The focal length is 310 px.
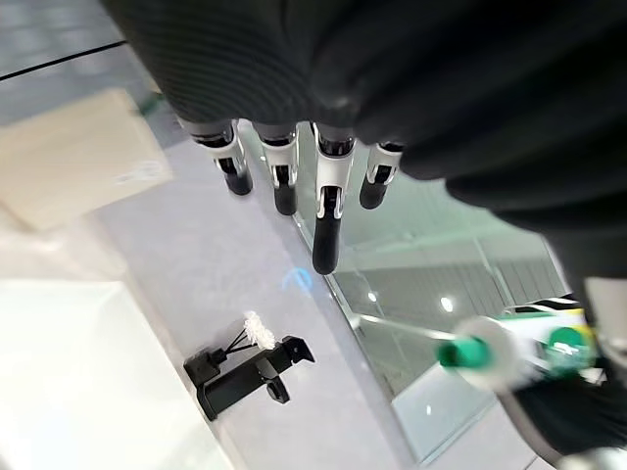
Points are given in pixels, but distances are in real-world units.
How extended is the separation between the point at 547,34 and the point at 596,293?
0.421 ft

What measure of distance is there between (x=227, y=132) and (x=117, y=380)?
0.391m

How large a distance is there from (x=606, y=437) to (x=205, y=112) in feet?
1.095

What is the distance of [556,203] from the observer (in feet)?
0.251

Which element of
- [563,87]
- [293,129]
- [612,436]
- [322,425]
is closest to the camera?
[563,87]

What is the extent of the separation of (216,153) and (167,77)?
0.249ft

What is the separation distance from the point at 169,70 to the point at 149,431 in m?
0.459

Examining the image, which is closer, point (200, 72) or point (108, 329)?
point (200, 72)

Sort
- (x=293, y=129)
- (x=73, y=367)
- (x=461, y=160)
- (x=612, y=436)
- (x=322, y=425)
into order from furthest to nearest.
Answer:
(x=322, y=425) > (x=73, y=367) > (x=612, y=436) > (x=293, y=129) > (x=461, y=160)

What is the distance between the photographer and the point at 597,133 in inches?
2.00

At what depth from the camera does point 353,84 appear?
0.058 metres

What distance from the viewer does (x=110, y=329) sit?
38.6 cm

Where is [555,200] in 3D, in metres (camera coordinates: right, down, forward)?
(0.053, -0.012, 0.070)

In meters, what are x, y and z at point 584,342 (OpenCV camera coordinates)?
(0.229, 0.077, 0.266)

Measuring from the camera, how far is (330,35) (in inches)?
1.97

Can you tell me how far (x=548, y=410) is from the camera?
0.839ft

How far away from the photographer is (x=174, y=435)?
405mm

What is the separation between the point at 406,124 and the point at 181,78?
0.049 metres

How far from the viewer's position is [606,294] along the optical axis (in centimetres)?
12.4

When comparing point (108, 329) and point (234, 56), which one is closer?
point (234, 56)

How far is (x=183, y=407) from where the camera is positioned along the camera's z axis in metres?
0.420

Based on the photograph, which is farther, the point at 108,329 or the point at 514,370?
the point at 108,329

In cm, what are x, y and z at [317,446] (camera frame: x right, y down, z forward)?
(-0.5, 38.5, 61.4)
